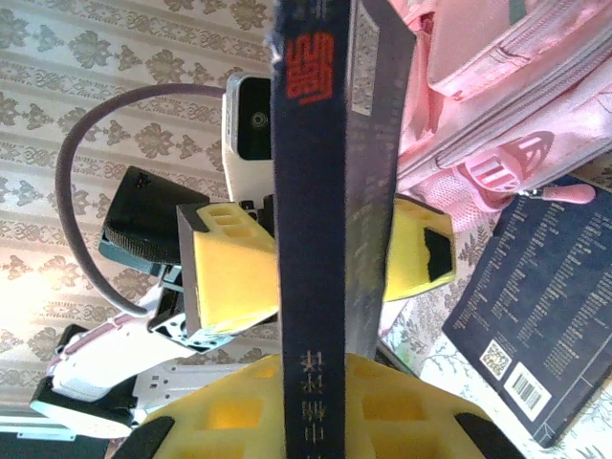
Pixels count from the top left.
Operator: I want to know how far the spot at pixel (123, 361) is from the camera.
Robot: 355 mm
Operator: Which has the larger depth value, the spot at pixel (122, 319) or the spot at pixel (355, 389)?
Robot: the spot at pixel (122, 319)
Operator: Please identify which of the spot at pixel (549, 411) and the spot at pixel (193, 211) is nearest the camera.
Robot: the spot at pixel (193, 211)
Operator: So which is further, the spot at pixel (554, 396) or the spot at pixel (185, 108)?
Robot: the spot at pixel (185, 108)
Operator: distance the spot at pixel (549, 411) and the spot at pixel (122, 319)
Robot: 370 mm
